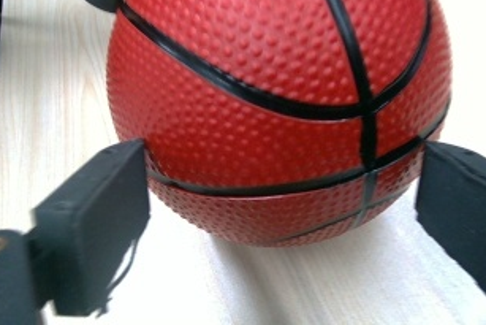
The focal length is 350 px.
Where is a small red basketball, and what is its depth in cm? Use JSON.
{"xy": [277, 57], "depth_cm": 8.3}
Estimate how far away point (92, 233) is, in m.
0.062
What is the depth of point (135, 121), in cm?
10.6
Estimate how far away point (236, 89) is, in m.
0.086
